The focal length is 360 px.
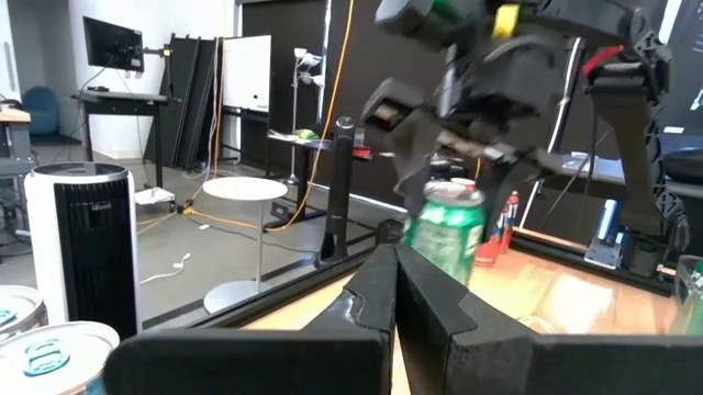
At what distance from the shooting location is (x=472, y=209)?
268 millimetres

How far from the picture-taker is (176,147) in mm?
4623

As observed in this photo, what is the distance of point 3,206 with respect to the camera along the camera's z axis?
7.910 feet

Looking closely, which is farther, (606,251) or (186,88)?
(186,88)

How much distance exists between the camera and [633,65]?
46.0cm

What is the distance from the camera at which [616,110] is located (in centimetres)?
50.5

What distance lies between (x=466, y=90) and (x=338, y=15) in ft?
12.04

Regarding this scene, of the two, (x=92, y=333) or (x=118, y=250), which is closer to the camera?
(x=92, y=333)

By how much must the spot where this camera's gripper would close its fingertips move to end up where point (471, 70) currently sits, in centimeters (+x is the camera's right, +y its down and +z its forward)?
(8.9, -13.0, 19.1)

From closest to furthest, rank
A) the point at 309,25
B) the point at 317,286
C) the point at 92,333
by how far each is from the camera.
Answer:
the point at 92,333, the point at 317,286, the point at 309,25

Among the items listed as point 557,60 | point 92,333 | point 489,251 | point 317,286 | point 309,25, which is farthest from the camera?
point 309,25

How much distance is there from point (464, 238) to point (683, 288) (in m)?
0.34

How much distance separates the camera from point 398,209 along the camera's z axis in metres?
3.50

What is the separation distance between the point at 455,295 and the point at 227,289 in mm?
2200

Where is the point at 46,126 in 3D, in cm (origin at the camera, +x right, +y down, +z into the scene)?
(-388.7, -93.9, 443.0)

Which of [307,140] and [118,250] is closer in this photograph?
[118,250]

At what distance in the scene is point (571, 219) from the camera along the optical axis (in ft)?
3.35

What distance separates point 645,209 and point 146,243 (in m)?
2.85

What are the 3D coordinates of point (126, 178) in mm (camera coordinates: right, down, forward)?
(-455, -46, 703)

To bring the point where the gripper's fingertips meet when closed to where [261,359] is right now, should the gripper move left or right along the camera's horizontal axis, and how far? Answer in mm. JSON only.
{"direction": "left", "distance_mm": 19}

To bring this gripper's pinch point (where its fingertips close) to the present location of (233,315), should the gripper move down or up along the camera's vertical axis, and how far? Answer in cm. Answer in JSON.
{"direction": "down", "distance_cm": 10.3}

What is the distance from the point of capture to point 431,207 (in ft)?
0.89

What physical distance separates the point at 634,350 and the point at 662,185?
0.70 meters

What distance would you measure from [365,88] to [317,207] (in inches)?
49.38

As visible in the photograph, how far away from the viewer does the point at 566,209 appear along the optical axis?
1028 millimetres

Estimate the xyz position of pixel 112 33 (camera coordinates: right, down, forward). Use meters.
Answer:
(-1.818, -1.260, 2.636)

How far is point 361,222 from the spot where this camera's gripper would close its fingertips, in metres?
3.15
